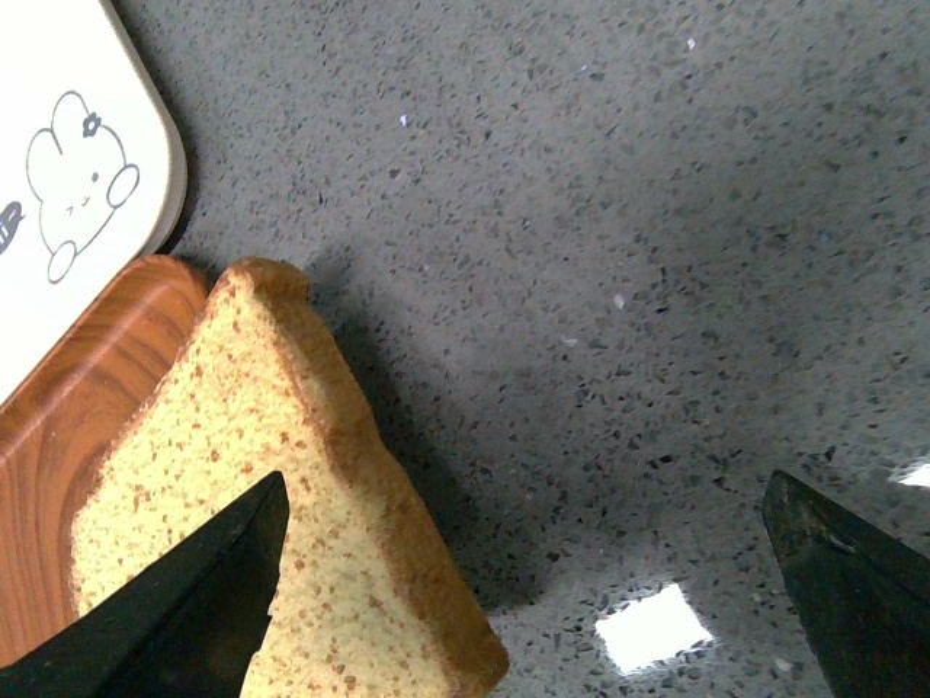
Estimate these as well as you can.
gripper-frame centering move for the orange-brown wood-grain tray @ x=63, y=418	170 mm to the left, 67 mm down.
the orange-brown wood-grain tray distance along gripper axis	111 mm.
